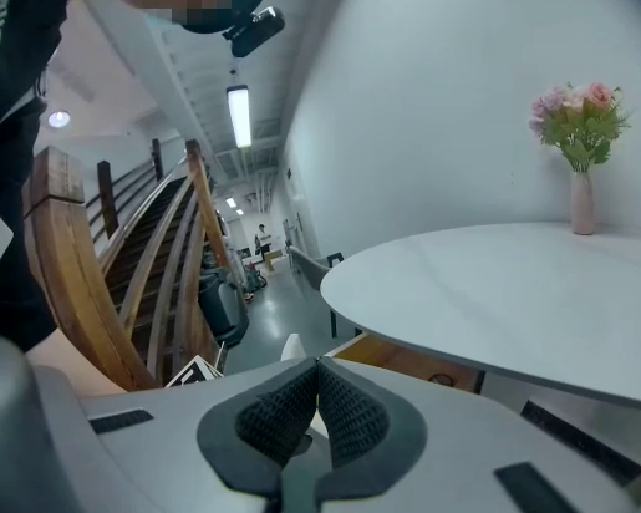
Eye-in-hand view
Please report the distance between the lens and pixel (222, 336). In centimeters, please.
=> 159.8
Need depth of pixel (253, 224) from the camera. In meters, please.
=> 4.220
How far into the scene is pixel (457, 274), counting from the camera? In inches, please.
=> 10.0
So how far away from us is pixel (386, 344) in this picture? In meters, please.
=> 0.399
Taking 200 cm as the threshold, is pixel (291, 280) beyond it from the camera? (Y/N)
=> Y
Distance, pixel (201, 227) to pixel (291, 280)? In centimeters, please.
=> 198.2
